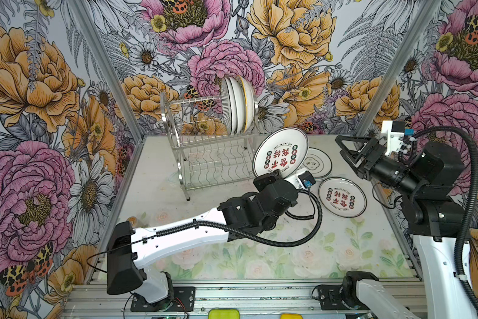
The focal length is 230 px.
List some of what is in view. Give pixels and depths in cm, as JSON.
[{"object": "chrome wire dish rack", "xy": [191, 104], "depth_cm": 112.6}, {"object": "black striped rim plate", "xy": [227, 95], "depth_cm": 72.3}, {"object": "floral patterned white plate", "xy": [338, 194], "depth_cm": 100.8}]
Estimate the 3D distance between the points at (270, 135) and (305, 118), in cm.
51.3
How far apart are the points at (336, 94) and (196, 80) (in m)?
0.659
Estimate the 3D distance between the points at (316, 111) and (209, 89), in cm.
54.5
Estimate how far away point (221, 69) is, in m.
0.994
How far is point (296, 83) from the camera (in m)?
1.047
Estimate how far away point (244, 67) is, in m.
0.984
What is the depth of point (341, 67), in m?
0.989
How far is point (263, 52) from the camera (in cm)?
93.8
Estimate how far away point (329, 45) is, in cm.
91.7
